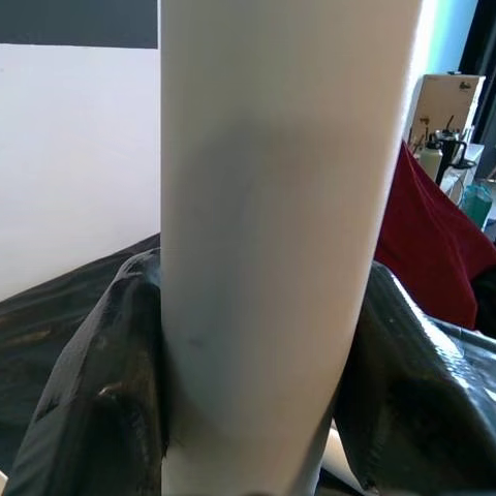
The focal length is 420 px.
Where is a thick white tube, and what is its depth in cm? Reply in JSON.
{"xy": [320, 157], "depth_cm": 5.3}
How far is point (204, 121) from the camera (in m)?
0.055
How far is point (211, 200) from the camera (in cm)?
5.6
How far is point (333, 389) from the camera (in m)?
0.067
